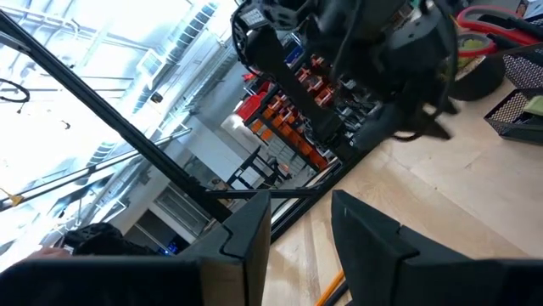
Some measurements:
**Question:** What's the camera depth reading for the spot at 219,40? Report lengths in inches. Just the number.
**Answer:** 178.5

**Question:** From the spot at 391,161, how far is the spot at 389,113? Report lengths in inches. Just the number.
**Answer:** 12.5

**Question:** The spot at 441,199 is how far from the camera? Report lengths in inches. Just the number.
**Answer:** 14.5

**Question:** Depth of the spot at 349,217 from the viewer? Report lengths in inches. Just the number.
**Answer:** 3.2

